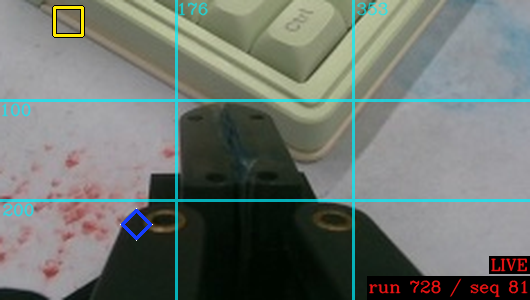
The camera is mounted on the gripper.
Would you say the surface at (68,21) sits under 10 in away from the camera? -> Yes
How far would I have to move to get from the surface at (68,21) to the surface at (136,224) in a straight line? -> About 5.1 in
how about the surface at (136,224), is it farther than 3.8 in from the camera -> No
